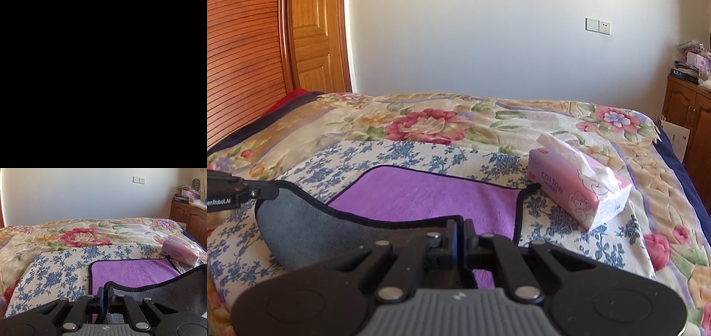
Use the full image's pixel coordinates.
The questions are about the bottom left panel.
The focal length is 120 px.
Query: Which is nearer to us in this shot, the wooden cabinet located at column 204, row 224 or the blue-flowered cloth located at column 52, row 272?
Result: The blue-flowered cloth
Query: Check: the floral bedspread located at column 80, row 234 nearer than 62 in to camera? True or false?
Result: True
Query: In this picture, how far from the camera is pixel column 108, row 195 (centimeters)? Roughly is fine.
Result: About 146 cm
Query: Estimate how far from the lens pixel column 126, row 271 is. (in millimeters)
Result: About 343 mm
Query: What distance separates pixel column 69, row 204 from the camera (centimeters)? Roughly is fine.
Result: About 145 cm
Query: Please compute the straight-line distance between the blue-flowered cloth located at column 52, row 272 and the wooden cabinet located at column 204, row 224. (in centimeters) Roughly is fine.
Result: About 149 cm
